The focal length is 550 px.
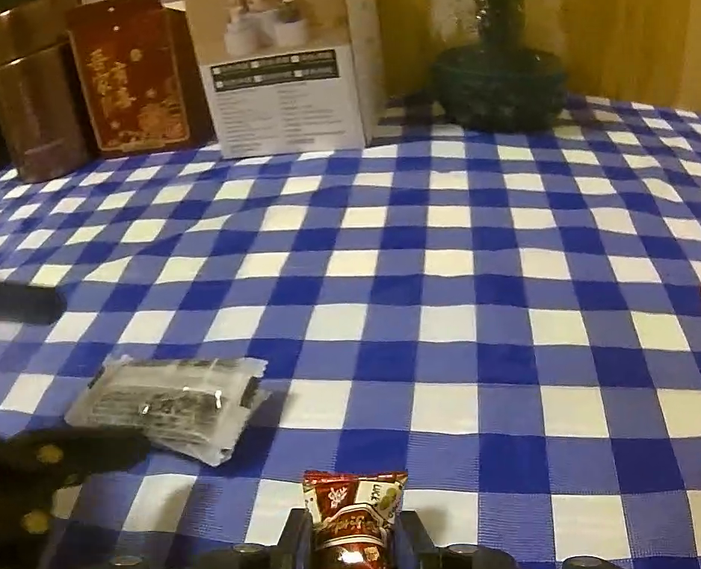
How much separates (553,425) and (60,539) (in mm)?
207

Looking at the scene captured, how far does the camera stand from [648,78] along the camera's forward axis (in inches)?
20.80

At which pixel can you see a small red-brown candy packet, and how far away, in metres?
(355,532), 0.129 metres

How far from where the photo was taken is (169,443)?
208 mm

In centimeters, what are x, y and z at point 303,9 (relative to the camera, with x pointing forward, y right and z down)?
(40.3, -3.6, -21.9)

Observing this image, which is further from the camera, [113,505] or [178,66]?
[178,66]

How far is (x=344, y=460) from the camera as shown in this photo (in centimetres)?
20.8

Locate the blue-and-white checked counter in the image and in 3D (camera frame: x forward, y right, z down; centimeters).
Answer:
[504, 263], at (30.8, 8.6, -1.4)

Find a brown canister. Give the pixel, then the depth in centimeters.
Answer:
[34,91], 48.2 centimeters

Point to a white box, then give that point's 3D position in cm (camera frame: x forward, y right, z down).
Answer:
[291,46], at (42.3, -4.6, -19.4)

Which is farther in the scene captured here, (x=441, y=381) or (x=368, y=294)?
(x=368, y=294)

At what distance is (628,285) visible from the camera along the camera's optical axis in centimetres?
28.3

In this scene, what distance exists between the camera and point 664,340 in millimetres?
245

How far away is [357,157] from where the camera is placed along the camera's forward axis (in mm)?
449

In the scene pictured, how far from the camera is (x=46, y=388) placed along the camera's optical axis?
264 millimetres

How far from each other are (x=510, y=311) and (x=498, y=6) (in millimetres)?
279

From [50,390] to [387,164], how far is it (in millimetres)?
292

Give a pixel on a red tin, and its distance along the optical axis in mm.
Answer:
(134, 76), 483 mm

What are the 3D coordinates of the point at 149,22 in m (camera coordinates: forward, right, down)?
(0.451, -0.178, -0.247)

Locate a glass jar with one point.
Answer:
[497, 39]

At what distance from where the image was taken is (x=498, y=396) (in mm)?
227

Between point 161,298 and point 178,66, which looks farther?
point 178,66

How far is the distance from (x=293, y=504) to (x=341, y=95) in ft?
1.126
